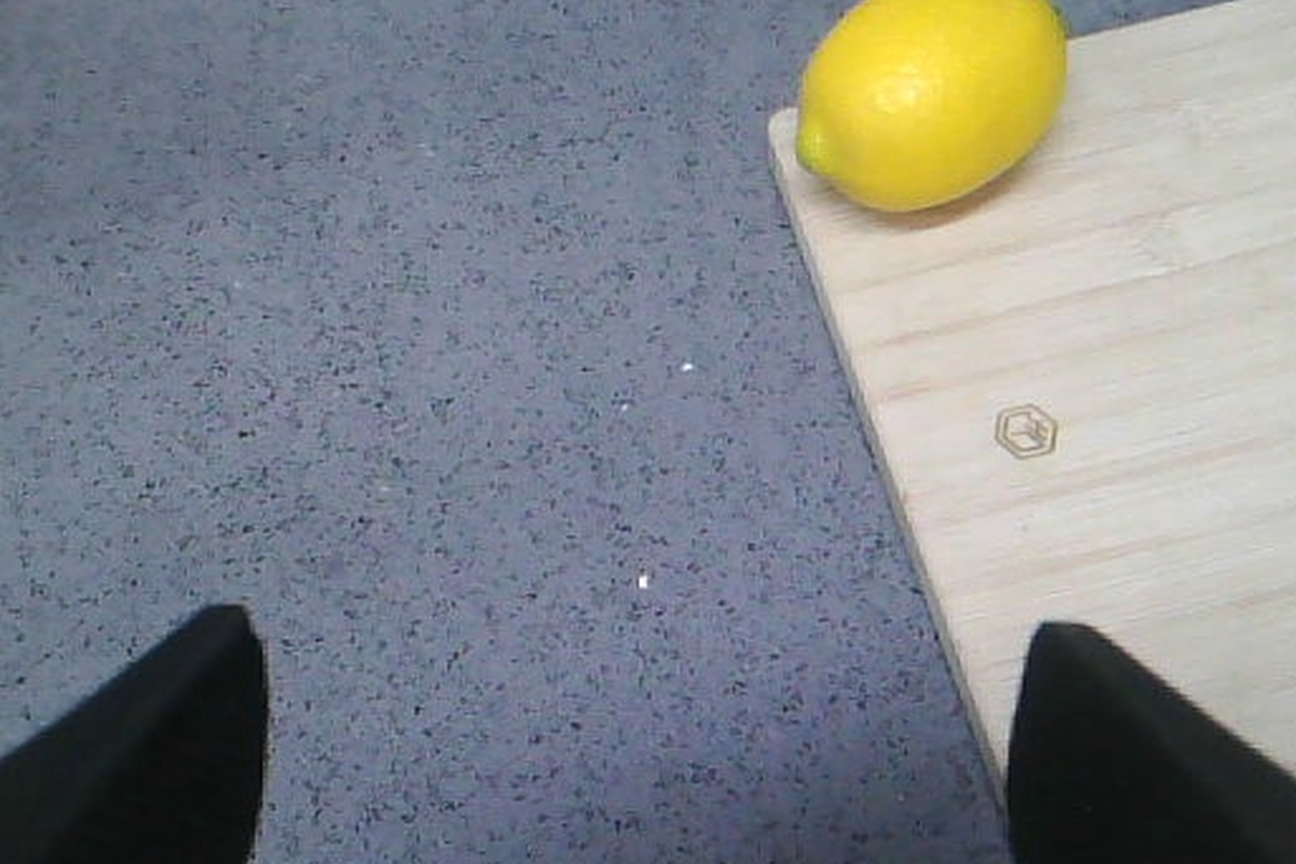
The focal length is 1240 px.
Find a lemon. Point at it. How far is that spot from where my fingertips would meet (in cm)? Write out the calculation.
Where the fingertips would meet: at (643, 699), depth: about 11.6 cm
Lemon: at (930, 92), depth: about 35.2 cm
Ahead = object depth - fingertip depth = 35.2 - 11.6 = 23.6 cm
Right of the fingertips: about 8.0 cm
Down from the fingertips: about -10.4 cm
Straight-line distance = sqrt(ahead^2 + right^2 + down^2) = sqrt(23.6^2 + 8.0^2 + (-10.4)^2) = 27.0 cm
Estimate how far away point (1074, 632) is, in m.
0.111
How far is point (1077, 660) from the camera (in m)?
0.103
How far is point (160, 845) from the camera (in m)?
0.090
